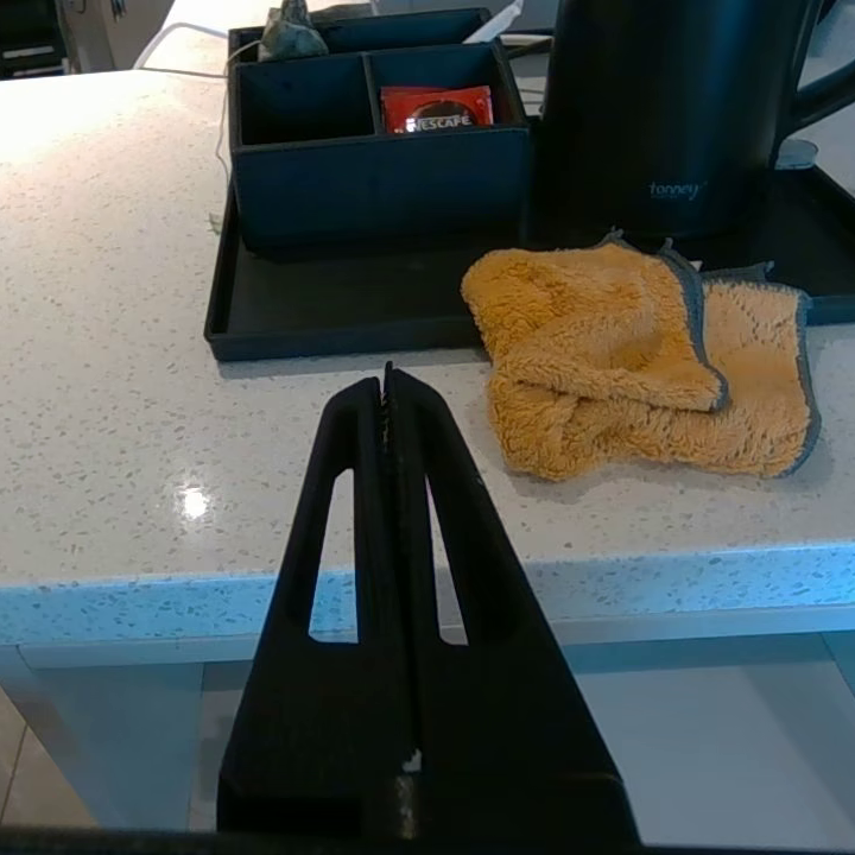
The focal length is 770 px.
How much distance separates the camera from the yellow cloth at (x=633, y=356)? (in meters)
0.315 m

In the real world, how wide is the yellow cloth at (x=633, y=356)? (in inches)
5.3 in

